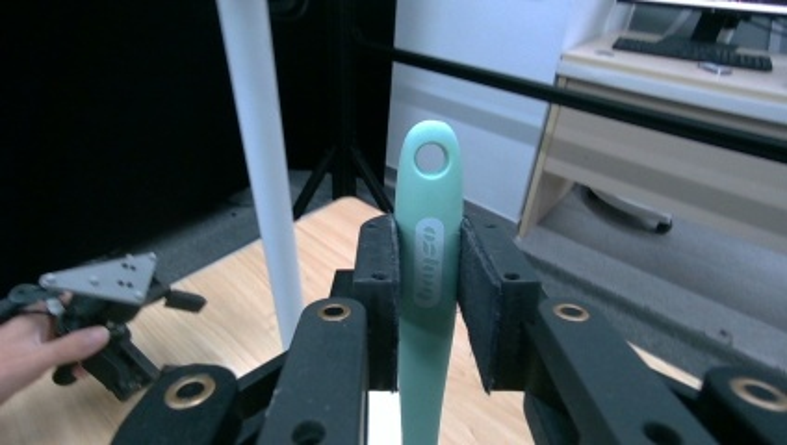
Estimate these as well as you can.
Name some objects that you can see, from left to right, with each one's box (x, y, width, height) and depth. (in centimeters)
1. white pole: [217, 0, 86, 349]; 16.9 cm
2. black tripod stand: [293, 0, 101, 219]; 169.8 cm
3. black metal bar: [329, 0, 27, 198]; 135.4 cm
4. black metal bar: [355, 30, 432, 133]; 80.0 cm
5. wooden desk: [520, 35, 267, 217]; 114.3 cm
6. black keyboard: [613, 37, 159, 35]; 129.8 cm

